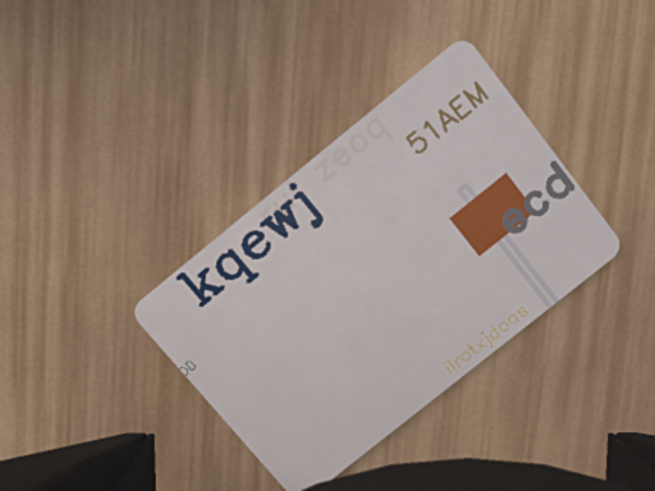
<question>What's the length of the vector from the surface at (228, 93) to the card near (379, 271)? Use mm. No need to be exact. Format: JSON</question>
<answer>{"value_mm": 46}</answer>
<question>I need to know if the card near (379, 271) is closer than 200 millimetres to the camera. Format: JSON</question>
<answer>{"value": true}</answer>
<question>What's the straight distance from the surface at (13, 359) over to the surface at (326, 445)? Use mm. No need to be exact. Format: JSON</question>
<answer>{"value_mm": 66}</answer>
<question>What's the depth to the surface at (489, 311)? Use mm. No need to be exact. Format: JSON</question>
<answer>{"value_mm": 115}</answer>
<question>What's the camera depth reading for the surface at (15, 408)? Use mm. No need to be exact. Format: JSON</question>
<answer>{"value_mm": 115}</answer>
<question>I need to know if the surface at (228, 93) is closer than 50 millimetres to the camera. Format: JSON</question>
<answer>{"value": false}</answer>
